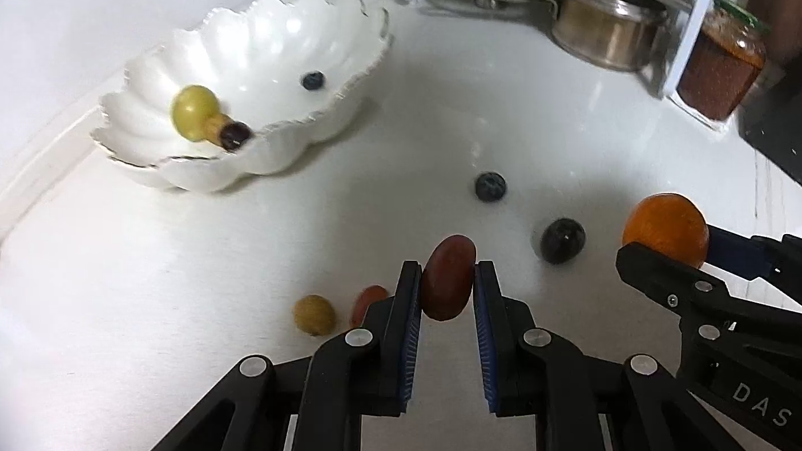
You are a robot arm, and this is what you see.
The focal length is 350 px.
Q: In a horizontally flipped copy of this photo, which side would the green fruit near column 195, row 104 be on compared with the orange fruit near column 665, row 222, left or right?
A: right
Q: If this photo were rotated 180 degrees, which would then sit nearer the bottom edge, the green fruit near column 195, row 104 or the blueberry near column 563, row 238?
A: the green fruit
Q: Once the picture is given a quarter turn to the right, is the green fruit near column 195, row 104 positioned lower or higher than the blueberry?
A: higher
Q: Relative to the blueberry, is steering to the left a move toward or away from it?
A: away from
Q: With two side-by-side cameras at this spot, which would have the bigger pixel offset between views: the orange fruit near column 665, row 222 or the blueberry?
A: the orange fruit
